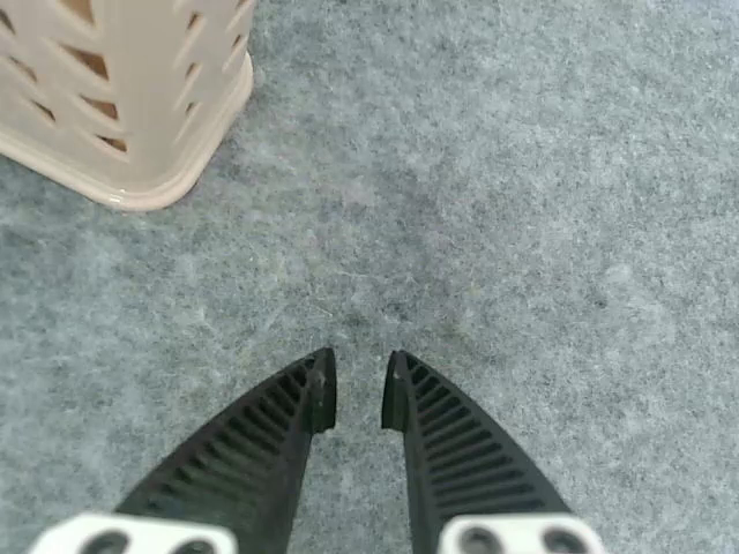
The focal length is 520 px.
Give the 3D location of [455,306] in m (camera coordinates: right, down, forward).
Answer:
(0.026, 0.010, 0.180)

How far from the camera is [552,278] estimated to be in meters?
0.196

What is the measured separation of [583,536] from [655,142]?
208 millimetres

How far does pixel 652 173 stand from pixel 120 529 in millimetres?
236

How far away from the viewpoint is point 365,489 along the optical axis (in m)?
0.153

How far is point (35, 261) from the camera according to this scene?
14.1 cm

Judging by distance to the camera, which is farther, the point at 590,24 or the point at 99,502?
the point at 590,24

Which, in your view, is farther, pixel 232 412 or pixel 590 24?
pixel 590 24

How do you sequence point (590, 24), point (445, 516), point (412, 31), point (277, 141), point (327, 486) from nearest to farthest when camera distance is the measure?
point (445, 516) < point (327, 486) < point (277, 141) < point (412, 31) < point (590, 24)

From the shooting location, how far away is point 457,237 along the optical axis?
18.8 centimetres

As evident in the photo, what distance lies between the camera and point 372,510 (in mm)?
152

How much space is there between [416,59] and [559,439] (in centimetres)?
15.0

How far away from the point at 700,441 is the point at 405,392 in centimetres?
14.4

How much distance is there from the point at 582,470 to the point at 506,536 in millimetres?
119

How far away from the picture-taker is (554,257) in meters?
0.199

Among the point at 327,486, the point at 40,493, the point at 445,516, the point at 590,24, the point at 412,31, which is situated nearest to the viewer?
the point at 445,516

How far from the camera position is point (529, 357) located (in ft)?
0.603

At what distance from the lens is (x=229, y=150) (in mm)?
168

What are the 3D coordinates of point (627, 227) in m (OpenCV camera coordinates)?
(0.102, -0.021, 0.216)

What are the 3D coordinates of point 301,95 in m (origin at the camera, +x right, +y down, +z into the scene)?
(-0.028, -0.064, 0.183)

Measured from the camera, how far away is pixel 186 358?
147 mm

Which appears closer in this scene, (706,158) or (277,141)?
(277,141)

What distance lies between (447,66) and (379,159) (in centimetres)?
5.5
